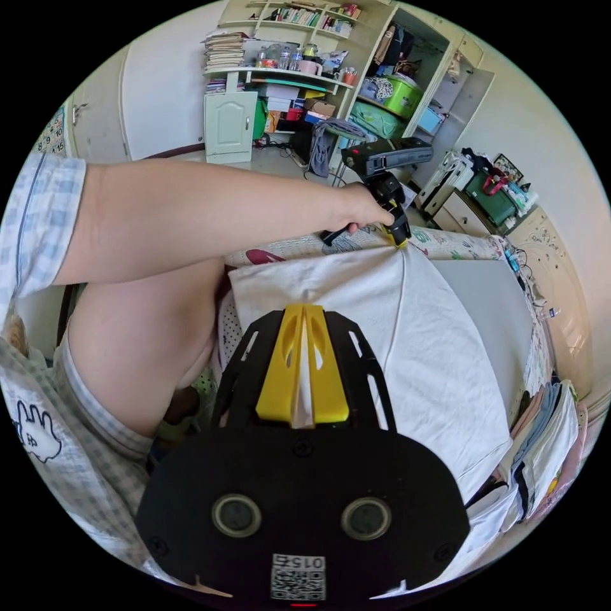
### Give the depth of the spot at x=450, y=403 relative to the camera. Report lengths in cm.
24.2

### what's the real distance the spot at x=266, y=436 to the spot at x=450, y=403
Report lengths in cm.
35.6

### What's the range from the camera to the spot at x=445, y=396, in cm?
24.5

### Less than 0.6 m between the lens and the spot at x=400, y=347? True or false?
true

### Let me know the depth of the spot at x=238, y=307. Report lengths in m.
0.228

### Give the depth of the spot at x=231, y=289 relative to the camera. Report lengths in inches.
9.5

